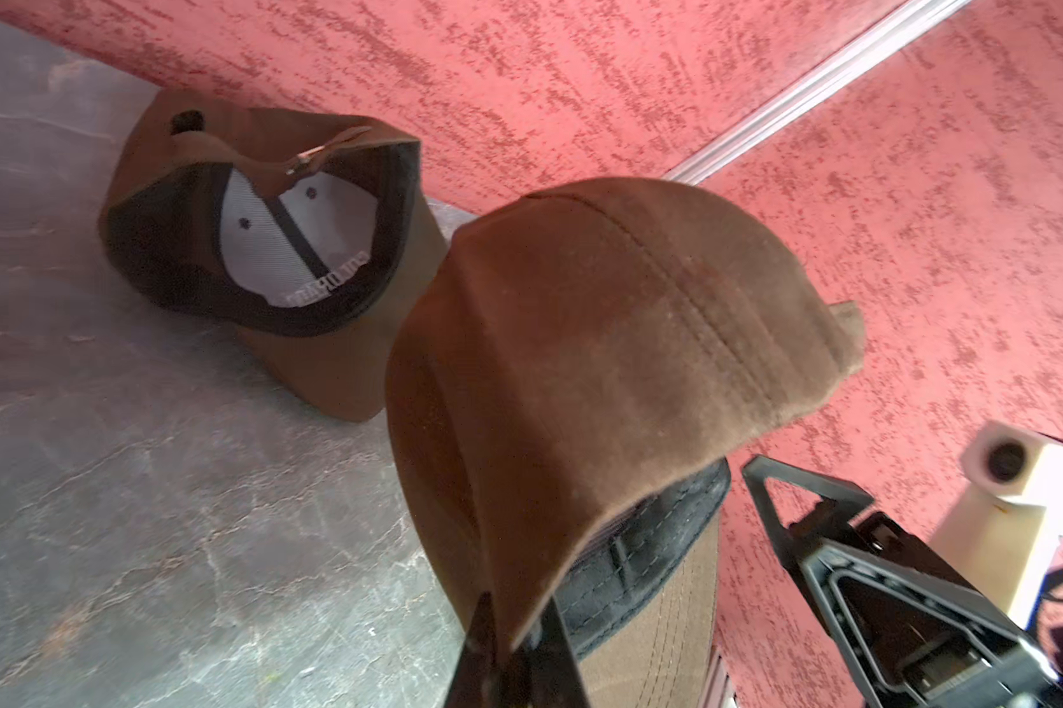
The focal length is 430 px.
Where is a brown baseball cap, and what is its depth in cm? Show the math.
Location: (617, 333)
Edge pixels: (497, 635), (702, 190)
Apparent size = √((702 - 497)² + (635 - 190)²) = 490 px
Actual size ≈ 9.5 cm
Distance = focal length × actual size / apparent size = 430 × 9.5 / 490 = 8.3 cm
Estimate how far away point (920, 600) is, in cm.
19.0
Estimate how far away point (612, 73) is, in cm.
49.8
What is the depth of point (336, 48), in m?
0.368
